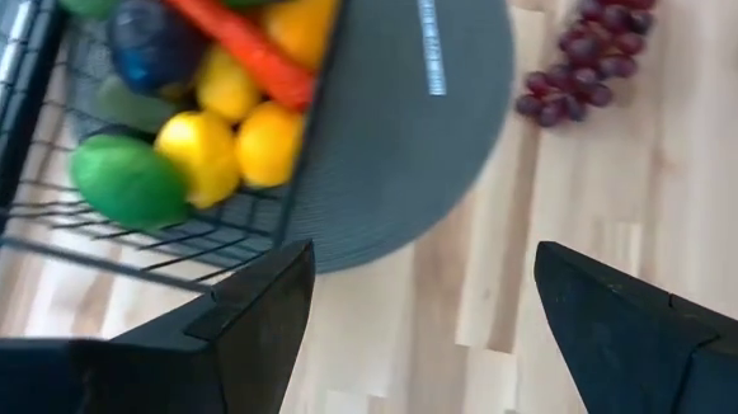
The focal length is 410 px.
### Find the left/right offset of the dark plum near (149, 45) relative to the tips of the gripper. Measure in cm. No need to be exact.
16 left

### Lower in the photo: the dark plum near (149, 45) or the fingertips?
the fingertips

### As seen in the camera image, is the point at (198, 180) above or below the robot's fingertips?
above

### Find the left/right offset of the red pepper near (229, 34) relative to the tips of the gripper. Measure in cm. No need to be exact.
12 left

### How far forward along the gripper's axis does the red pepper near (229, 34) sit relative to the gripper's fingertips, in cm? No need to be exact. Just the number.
19

